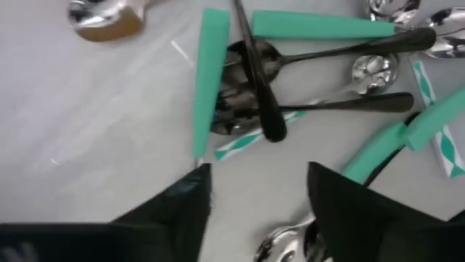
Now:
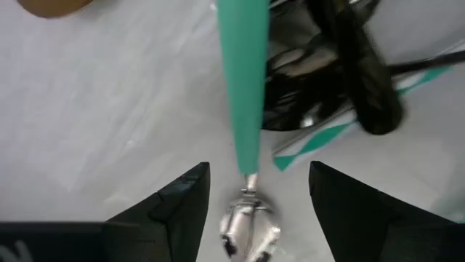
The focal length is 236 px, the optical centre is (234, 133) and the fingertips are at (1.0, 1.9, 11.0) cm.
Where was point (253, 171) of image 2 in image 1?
[201, 156]
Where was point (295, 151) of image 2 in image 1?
[227, 147]
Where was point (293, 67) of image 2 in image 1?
[231, 98]
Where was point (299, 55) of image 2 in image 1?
[235, 92]
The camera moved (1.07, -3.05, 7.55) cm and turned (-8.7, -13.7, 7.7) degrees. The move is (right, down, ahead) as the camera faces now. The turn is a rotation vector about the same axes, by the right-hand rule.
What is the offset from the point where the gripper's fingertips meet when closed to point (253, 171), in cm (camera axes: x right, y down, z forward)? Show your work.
Same point in image 1: (201, 156)
Lens distortion: small
With the camera's turn undone = (201, 156) rotated by (8.7, 13.7, -7.7) degrees = (259, 120)
Shift in y = 120 − 171 = -51 px
Pixels from centre = 120 − 133 = -13 px
Depth = (focal length × move down − pixels from centre × move ahead) / shift = (236 × (-3.05) − (-13) × 7.55) / (-51) = (-719.8 − (-98.15)) / (-51) = -621.65 / (-51) = 12.2 cm
Right of the camera = (x − centre x) × depth / focal length = (253 − 234) × 12.2 / 236 = 1.0 cm
Down from the camera = (y − centre y) × depth / focal length = (171 − 133) × 12.2 / 236 = 2.0 cm
From the fingertips = (right, down, depth) − fingertips = (1.0, 2.0, 12.2) − (1.0, 1.9, 11.0) = (0.0, 0.1, 1.2) cm
Between the fingers? maybe
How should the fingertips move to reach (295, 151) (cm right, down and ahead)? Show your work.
Same point in image 1: (227, 147)
Lens distortion: small
With the camera's turn undone = (227, 147) rotated by (8.7, 13.7, -7.7) degrees = (284, 108)
Shift in y = 108 − 151 = -43 px
Pixels from centre = 108 − 133 = -25 px
Depth = (focal length × move down − pixels from centre × move ahead) / shift = (236 × (-3.05) − (-25) × 7.55) / (-43) = (-719.8 − (-188.75)) / (-43) = -531.05 / (-43) = 12.3 cm
Right of the camera = (x − centre x) × depth / focal length = (295 − 234) × 12.3 / 236 = 3.2 cm
Down from the camera = (y − centre y) × depth / focal length = (151 − 133) × 12.3 / 236 = 0.9 cm
From the fingertips = (right, down, depth) − fingertips = (3.2, 0.9, 12.3) − (1.0, 1.9, 11.0) = (2.2, -1.0, 1.3) cm
Between the fingers? no
